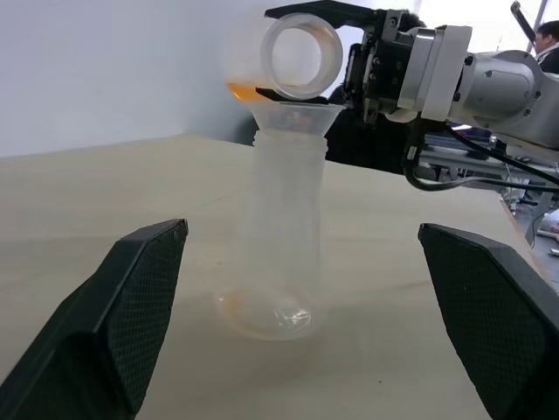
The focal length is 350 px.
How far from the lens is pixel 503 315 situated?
6.6cm

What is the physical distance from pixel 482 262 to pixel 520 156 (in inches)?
10.55

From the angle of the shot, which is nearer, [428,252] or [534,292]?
[534,292]

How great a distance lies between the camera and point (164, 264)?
83 mm

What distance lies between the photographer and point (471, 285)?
3.00 inches

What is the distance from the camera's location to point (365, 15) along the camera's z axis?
0.765ft

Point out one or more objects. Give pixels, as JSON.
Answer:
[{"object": "clear bottle", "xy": [284, 220]}, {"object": "transparent funnel", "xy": [293, 118]}]

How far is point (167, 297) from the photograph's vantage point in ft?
0.277

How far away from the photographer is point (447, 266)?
86mm

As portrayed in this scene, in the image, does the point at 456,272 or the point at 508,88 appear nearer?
the point at 456,272

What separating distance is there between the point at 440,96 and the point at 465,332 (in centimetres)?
20.1

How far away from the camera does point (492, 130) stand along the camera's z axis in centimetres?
26.4

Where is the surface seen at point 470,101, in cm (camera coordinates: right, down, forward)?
(13.6, -7.8, 24.3)

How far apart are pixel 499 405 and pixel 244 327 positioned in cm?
20.0

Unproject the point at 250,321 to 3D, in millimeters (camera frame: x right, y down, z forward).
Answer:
(-22, 81, 253)

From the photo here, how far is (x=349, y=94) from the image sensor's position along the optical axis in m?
0.264

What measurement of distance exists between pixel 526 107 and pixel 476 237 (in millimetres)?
225
